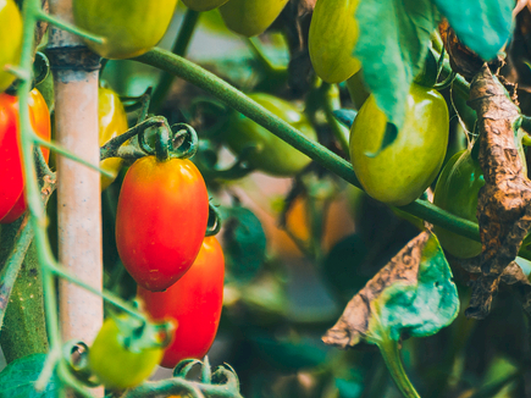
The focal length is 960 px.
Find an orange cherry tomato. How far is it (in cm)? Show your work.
Position in the image: (192, 304)
Endpoints: (169, 366), (215, 238)
Apparent size = √((215 - 169)² + (366 - 238)²) = 136 px
Real size ≈ 4.0 cm
Distance = focal length · real size / apparent size = 960 · 4.0 / 136 = 28.2 cm
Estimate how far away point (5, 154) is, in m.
0.25
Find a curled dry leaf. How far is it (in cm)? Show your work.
Position in the image: (499, 189)
Endpoints: (482, 316), (487, 66)
Apparent size = √((487 - 482)² + (316 - 66)²) = 250 px
Real size ≈ 6.9 cm
Distance = focal length · real size / apparent size = 960 · 6.9 / 250 = 26.5 cm
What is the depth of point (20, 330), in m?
0.28
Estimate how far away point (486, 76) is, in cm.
27.8
